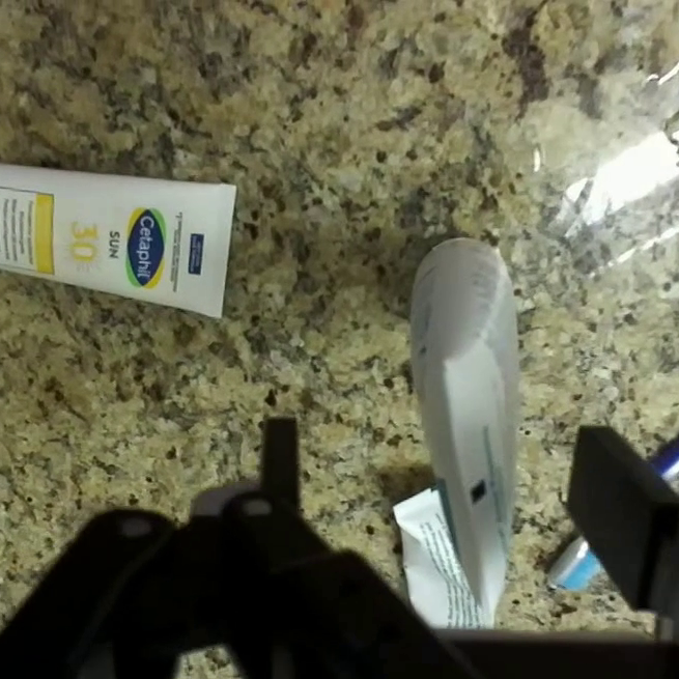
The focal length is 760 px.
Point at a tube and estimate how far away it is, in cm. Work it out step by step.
Location: (114, 234)
Opposite edges: (35, 275), (47, 169)
Span in the image = √((47 - 35)² + (275 - 169)²) = 107 px
Real span ≈ 4.6 cm
Distance = focal length · real span / span in the image = 760 · 4.6 / 107 = 32.7 cm
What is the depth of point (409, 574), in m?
0.364
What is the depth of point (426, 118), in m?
0.303
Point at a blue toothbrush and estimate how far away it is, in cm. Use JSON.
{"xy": [575, 568], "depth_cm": 35.3}
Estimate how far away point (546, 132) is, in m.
0.297
